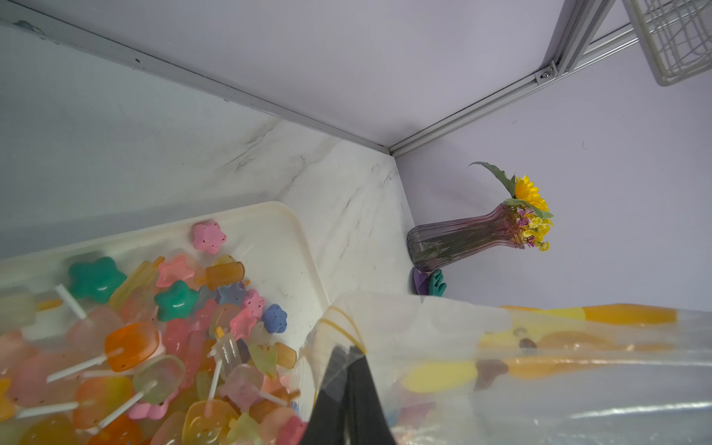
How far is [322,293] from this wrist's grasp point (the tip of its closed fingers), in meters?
0.19

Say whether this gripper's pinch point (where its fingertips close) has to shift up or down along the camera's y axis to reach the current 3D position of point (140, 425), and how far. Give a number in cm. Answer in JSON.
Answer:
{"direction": "down", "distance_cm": 5.1}

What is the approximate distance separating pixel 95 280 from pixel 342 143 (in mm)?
373

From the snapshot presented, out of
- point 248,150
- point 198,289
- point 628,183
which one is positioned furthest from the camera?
point 628,183

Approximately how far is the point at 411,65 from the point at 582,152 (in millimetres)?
439

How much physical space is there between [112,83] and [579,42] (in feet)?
2.05

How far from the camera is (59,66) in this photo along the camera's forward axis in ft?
0.52

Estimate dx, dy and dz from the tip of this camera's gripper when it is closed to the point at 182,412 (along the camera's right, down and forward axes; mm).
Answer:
(-94, 50, 44)

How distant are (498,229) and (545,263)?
20.3cm

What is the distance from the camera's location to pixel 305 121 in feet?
1.30

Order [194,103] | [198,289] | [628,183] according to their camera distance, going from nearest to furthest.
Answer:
[198,289] → [194,103] → [628,183]

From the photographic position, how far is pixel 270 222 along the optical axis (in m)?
0.26

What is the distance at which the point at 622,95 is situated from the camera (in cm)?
49.6

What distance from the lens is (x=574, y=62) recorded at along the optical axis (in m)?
0.47

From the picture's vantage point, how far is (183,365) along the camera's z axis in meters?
0.15

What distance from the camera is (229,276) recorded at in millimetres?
194

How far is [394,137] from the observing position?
667 mm

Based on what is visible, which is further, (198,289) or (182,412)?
(198,289)

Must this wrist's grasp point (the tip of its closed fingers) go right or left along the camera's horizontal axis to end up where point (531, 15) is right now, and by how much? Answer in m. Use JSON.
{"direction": "right", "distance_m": 0.259}

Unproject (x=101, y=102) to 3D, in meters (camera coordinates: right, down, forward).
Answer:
(-0.170, -0.075, 0.170)

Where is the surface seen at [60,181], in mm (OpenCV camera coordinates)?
(-167, -20, 143)

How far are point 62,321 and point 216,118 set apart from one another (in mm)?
183

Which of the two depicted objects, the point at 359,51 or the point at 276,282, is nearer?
the point at 276,282

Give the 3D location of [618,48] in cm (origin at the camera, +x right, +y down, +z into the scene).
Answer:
(52.6, -31.3, 48.9)

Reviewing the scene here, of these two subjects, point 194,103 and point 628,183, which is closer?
point 194,103

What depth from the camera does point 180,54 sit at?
0.24m

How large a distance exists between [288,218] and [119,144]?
147 millimetres
